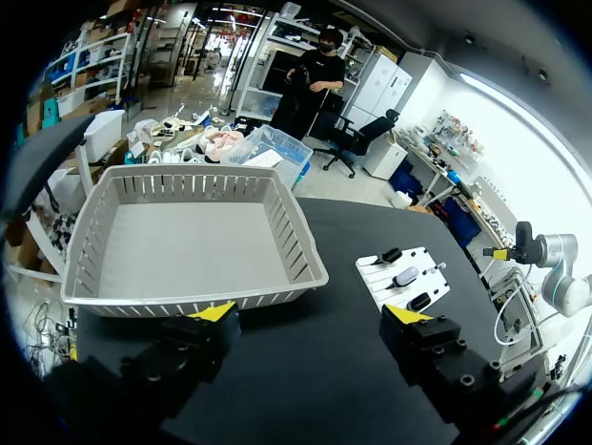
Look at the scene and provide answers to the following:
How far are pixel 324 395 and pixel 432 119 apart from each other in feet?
14.057

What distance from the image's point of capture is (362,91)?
259.7cm

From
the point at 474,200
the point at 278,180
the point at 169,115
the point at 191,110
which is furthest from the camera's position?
the point at 191,110

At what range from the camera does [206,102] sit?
9.857 ft

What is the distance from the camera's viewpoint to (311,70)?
140.1 centimetres

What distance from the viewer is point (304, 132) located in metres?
1.849

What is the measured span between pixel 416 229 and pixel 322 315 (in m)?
0.494

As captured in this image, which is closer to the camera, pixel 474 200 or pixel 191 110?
pixel 474 200

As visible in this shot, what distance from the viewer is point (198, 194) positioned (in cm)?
34.5

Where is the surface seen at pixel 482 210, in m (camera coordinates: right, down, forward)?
(2.584, -0.210, 1.896)

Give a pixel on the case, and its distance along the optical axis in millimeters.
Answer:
(406, 277), 330 millimeters

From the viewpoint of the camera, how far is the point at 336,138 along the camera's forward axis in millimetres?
2477

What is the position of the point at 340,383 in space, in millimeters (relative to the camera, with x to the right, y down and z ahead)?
(57, 222, 208)

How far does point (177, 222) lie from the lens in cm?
31.0

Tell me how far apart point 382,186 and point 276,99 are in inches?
83.25

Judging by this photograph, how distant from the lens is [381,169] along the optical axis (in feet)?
9.137

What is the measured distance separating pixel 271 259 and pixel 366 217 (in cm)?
31.3
